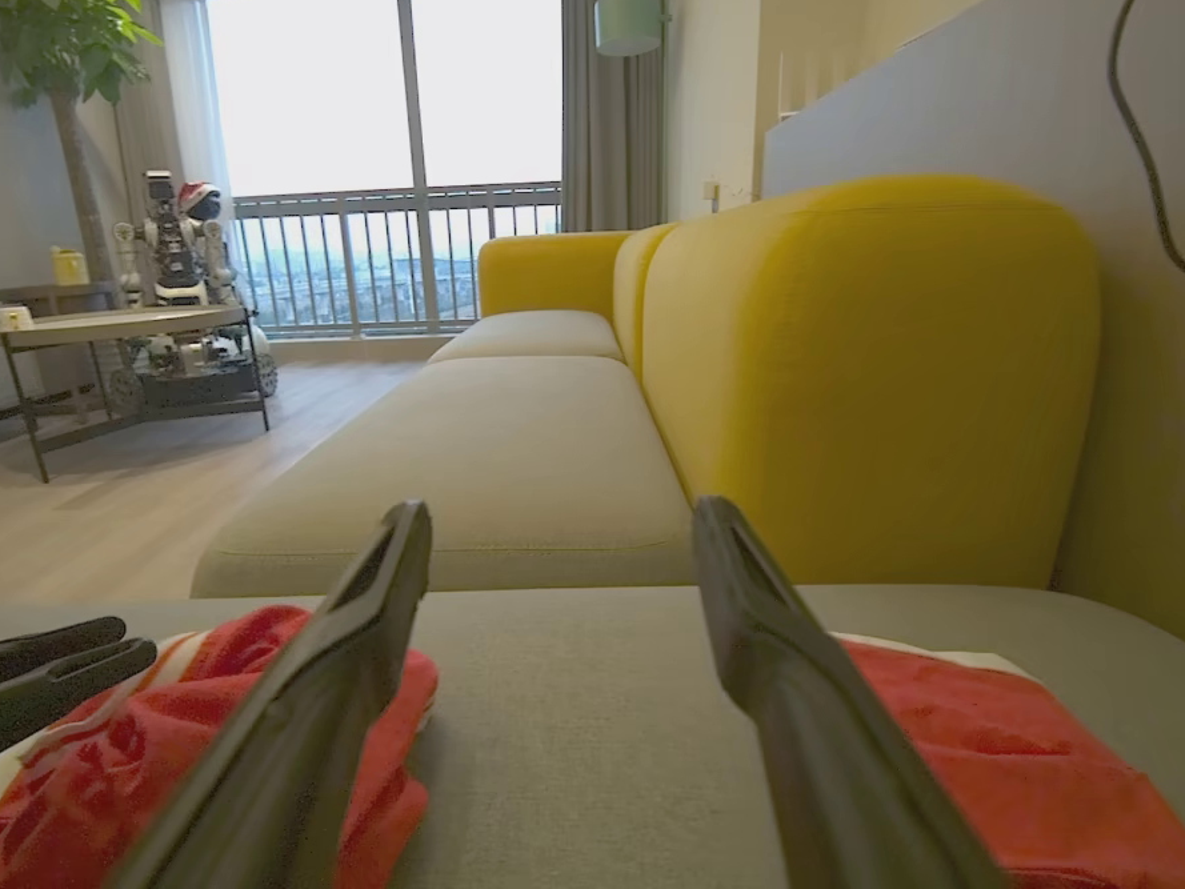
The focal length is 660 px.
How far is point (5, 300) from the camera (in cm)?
263.7
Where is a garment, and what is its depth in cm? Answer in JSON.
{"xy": [91, 787], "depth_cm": 20.7}
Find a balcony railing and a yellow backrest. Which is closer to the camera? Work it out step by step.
Balcony railing: at (345, 277), depth ≈ 408.1 cm
Yellow backrest: at (873, 311), depth ≈ 54.3 cm
Comparison: 54.3 < 408.1
Answer: yellow backrest
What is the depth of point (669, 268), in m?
1.214
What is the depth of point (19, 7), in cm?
266.3
